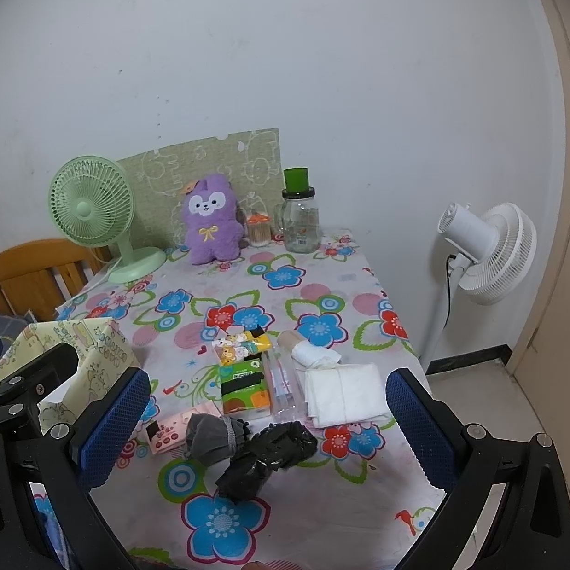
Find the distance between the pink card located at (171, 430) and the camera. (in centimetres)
27.8 centimetres
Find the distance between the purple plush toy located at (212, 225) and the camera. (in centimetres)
62.2 centimetres
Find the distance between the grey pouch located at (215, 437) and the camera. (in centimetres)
24.1 centimetres
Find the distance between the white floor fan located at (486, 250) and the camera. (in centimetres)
54.2 centimetres
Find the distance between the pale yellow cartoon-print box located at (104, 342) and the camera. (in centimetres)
29.9 centimetres
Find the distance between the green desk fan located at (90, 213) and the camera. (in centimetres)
49.5 centimetres
